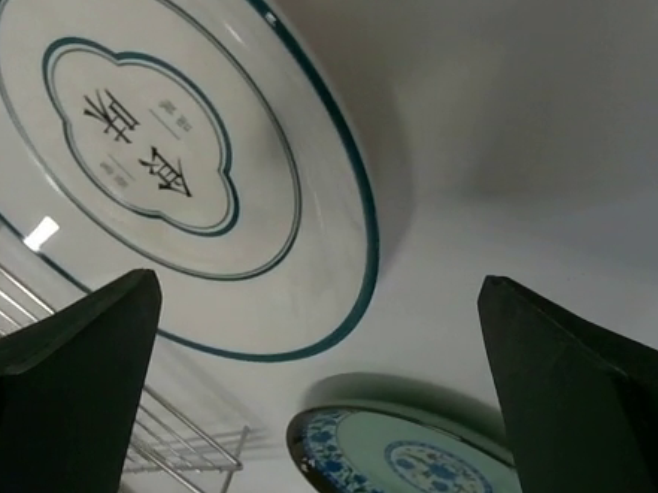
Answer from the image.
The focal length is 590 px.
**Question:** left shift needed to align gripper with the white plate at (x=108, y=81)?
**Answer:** Yes

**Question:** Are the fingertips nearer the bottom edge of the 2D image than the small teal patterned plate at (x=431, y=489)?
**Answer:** No.

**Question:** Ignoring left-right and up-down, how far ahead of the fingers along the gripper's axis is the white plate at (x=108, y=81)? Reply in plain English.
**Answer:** Around 0.085 m forward.

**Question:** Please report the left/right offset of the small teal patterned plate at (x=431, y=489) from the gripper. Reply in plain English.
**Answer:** Probably 0.057 m to the right.

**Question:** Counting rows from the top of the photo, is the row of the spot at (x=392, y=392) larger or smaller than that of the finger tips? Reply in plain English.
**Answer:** The row number is larger for the spot at (x=392, y=392).

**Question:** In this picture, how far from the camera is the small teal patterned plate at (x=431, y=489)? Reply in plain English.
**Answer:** Depth: 0.297 m.

